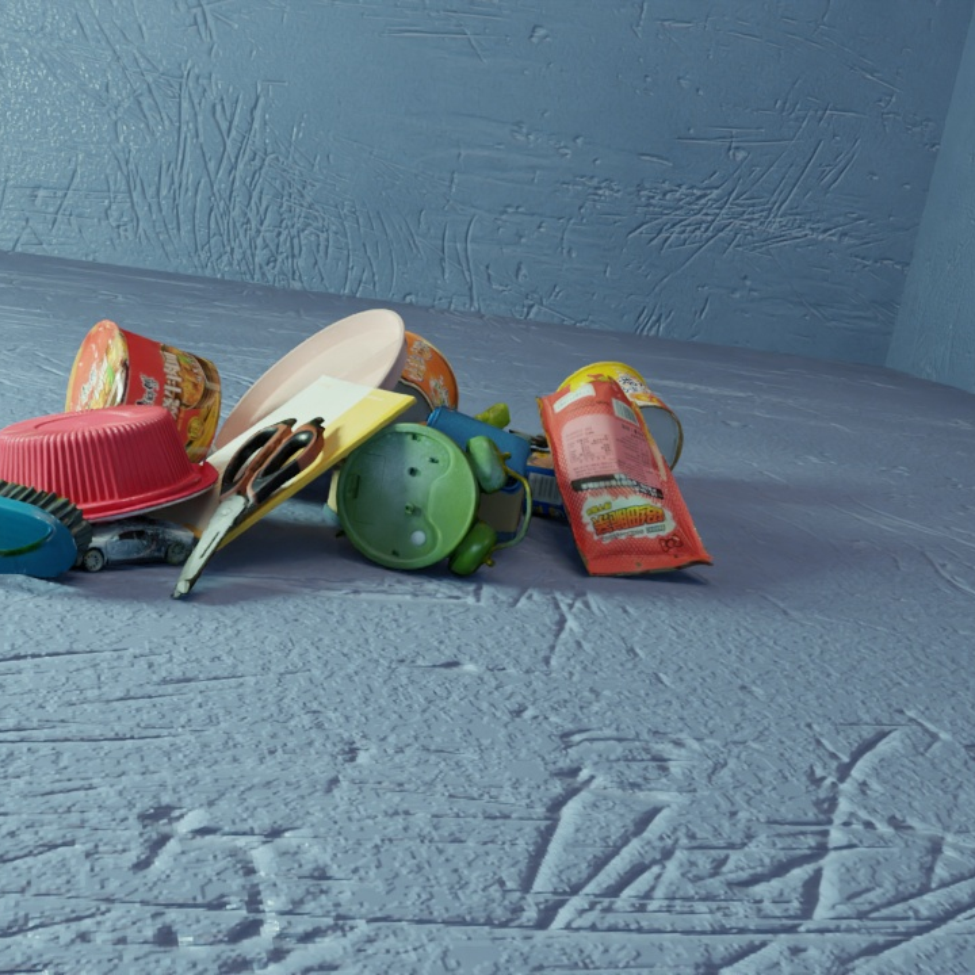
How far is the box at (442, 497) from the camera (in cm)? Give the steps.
Endpoints: (328, 499), (531, 499)
Real span ~ 18.3 cm
Span in the image = 531 - 328 = 203 px
Focal length ~ 1240 px
Depth = focal length * real span / span in the image = 1240 * 18.3 / 203 = 111.8 cm
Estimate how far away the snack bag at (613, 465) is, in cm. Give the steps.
Endpoints: (583, 382), (652, 573)
Real span ~ 18.6 cm
Span in the image = sqrt((652 - 583)**2 + (573 - 382)**2) = 203 px
Depth = focal length * real span / span in the image = 1240 * 18.6 / 203 = 113.6 cm
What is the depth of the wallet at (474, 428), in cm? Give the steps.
Endpoints: (428, 417), (528, 458)
Real span ~ 9.6 cm
Span in the image = sqrt((528 - 428)**2 + (458 - 417)**2) = 108 px
Depth = focal length * real span / span in the image = 1240 * 9.6 / 108 = 110.2 cm
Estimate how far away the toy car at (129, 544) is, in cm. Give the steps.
Endpoints: (83, 551), (195, 541)
Real span ~ 8.2 cm
Span in the image = sqrt((195 - 83)**2 + (551 - 541)**2) = 112 px
Depth = focal length * real span / span in the image = 1240 * 8.2 / 112 = 90.8 cm
